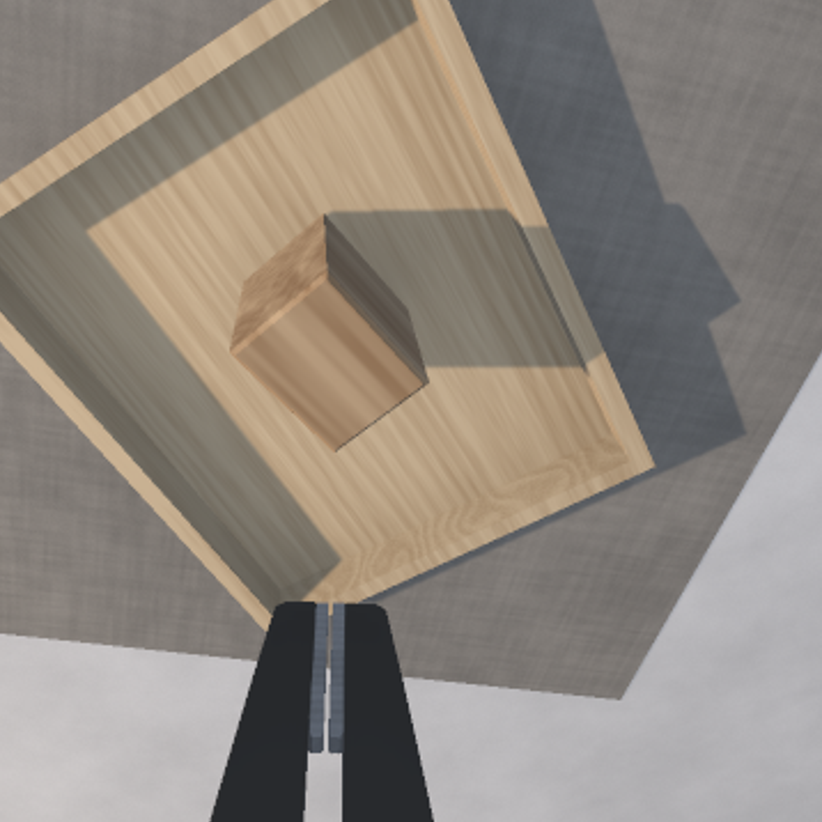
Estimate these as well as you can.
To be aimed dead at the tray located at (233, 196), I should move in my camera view up.
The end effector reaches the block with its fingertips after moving 0.3 centimetres left, 1.6 centimetres up and 8.3 centimetres forward.
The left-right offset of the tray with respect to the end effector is 3.2 centimetres left.
